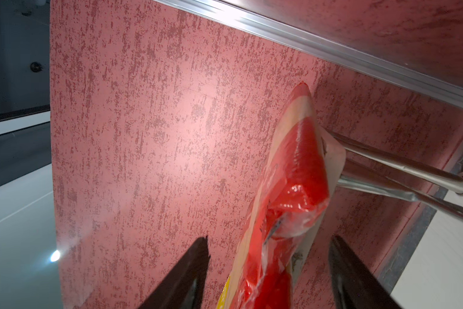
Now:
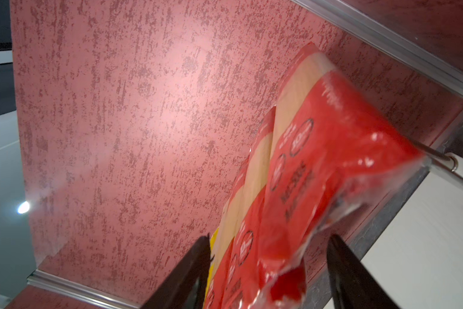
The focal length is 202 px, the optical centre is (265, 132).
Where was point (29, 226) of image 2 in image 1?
[59, 276]
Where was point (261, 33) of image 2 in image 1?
[259, 75]
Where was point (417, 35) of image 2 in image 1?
[405, 62]
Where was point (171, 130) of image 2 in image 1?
[184, 172]
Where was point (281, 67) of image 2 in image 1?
[281, 104]
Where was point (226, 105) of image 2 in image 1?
[233, 143]
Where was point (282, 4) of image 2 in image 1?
[276, 49]
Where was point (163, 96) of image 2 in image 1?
[176, 142]
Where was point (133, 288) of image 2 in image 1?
out of view
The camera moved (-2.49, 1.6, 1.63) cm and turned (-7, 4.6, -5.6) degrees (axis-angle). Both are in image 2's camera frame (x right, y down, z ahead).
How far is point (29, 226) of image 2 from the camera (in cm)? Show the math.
Same point in image 1: (59, 276)
Lens distortion: small, but non-square pixels can throw off triangulation
Depth by eye ≈ 67.9 cm
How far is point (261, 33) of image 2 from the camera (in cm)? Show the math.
Same point in image 1: (259, 75)
Lens distortion: small, but non-square pixels can throw off triangulation
Depth by eye ≈ 40.7 cm
